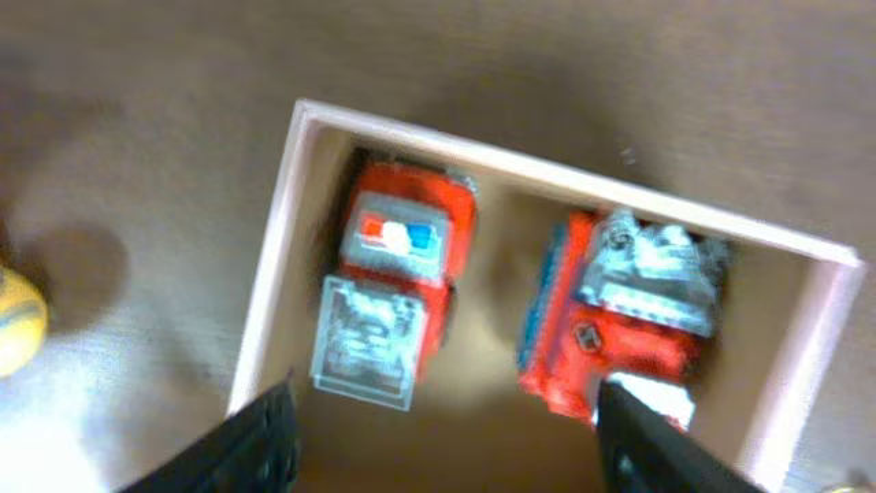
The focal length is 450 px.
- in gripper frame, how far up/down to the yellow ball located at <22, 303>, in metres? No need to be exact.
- 0.05 m down
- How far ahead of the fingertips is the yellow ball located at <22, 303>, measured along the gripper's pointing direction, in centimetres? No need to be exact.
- Around 13 cm
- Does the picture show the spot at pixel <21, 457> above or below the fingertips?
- Below
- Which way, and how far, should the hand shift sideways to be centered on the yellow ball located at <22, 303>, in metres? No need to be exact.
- 0.22 m left
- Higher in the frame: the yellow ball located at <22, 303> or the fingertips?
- The yellow ball located at <22, 303>
